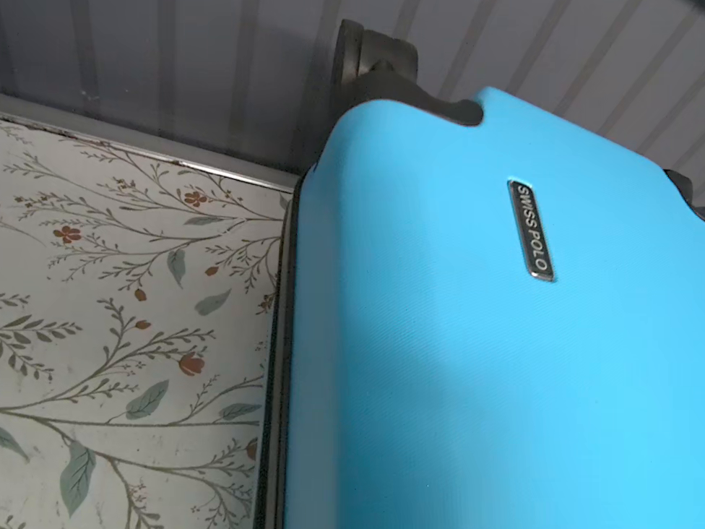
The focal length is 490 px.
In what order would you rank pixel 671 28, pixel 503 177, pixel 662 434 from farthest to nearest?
pixel 671 28, pixel 503 177, pixel 662 434

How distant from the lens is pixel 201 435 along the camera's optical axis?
0.346 metres

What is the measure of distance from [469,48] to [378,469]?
380 mm

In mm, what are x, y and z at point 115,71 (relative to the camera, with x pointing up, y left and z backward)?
(146, 186, -473)

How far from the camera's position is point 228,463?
34.0 centimetres

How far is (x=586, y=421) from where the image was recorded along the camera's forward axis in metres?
0.166

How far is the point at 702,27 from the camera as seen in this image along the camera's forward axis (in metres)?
0.390

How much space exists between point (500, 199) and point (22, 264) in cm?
33.0

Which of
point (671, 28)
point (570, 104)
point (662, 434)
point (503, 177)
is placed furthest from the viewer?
point (570, 104)

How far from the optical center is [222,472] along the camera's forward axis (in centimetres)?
33.6

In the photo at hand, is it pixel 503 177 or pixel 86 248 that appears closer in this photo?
pixel 503 177

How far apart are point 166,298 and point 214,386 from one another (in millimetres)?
75

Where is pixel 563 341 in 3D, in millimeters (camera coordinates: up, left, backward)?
(-29, -86, -184)

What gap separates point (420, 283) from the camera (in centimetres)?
17.8

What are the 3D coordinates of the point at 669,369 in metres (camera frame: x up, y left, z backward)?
(-0.045, -0.145, -0.195)

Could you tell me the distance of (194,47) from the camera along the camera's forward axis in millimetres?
450

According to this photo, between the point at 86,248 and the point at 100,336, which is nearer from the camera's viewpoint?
the point at 100,336

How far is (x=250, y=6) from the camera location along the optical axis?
0.422m

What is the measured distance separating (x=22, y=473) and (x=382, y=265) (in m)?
0.259

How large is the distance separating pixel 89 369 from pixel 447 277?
272 mm

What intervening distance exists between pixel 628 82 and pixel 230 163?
384 millimetres

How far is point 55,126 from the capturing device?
47.1 cm
